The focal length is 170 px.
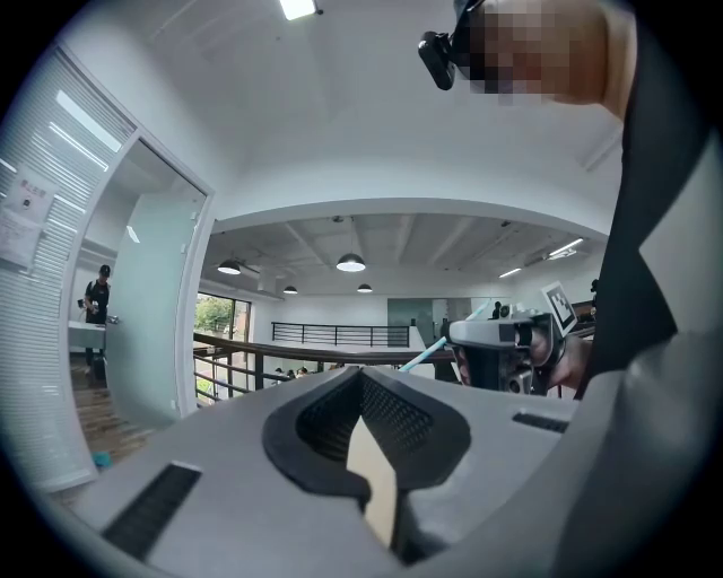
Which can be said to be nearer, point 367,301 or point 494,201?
point 494,201

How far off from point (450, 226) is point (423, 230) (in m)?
0.764

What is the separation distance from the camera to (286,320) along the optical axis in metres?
7.015

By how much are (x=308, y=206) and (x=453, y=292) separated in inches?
285.27

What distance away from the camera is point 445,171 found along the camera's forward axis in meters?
1.272

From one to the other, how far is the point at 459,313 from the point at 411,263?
10.368 ft

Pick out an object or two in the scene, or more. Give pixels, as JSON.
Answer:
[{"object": "straw", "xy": [421, 356]}]

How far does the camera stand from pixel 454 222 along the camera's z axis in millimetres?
4075

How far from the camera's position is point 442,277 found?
23.053 ft

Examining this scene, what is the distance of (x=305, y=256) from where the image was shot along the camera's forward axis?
18.786 ft

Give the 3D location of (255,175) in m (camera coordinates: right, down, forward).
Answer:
(-1.134, -1.202, 1.474)

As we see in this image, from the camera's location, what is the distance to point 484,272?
7004mm

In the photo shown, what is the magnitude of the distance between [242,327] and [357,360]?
21.702ft

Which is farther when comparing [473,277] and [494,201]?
[473,277]

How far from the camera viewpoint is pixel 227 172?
136.9 centimetres

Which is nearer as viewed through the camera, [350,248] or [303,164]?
[303,164]

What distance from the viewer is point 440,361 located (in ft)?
3.353

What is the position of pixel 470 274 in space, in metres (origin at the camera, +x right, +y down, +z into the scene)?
(5.001, -0.541, 7.020)
